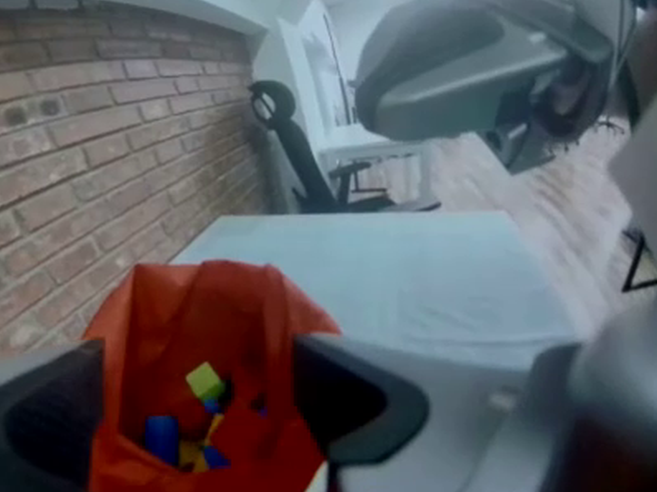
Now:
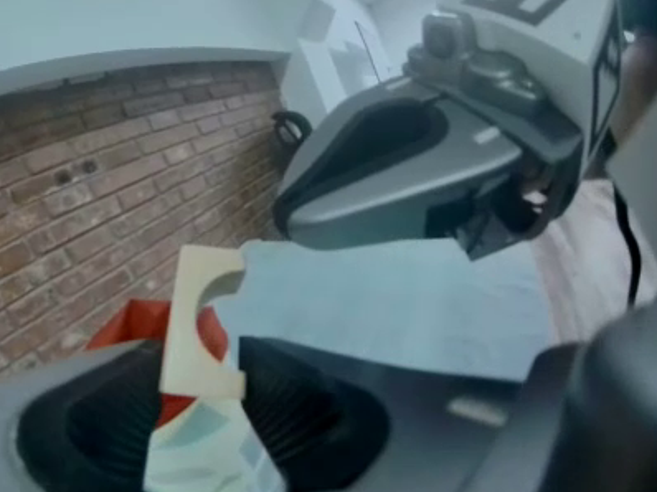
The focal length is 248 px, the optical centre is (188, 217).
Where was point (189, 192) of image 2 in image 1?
[164, 154]
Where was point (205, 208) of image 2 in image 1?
[180, 176]
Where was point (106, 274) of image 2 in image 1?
[66, 248]
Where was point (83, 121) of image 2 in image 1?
[48, 52]
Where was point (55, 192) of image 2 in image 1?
[4, 134]
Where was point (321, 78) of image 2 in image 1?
[294, 57]
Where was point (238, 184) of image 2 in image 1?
[212, 153]
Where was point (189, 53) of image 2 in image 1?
[176, 2]
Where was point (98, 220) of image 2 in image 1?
[58, 176]
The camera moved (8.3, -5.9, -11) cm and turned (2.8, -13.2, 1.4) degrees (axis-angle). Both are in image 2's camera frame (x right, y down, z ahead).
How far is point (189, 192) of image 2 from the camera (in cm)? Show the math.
Match in image 1: (164, 154)
Lens distortion: small
Corrected for the turn = (164, 154) rotated by (-2.8, 13.2, -1.4) degrees = (220, 166)
Disparity in x = 220 - 189 = 31 px
Pixels from centre = 220 - 188 = 32 px
Depth = (focal length * move right - pixels from centre * move ahead) / disparity = (248 * 8.3 - 32 * (-11)) / 31 = (2058.4 - (-352)) / 31 = 2410.4 / 31 = 77.8 cm
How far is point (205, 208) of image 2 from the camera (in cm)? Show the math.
Match in image 1: (180, 176)
Lens distortion: small
Corrected for the turn = (180, 176) rotated by (-2.8, 13.2, -1.4) degrees = (237, 187)
Disparity in x = 237 - 205 = 32 px
Pixels from centre = 237 - 188 = 49 px
Depth = (focal length * move right - pixels from centre * move ahead) / disparity = (248 * 8.3 - 49 * (-11)) / 32 = (2058.4 - (-539)) / 32 = 2597.4 / 32 = 81.2 cm
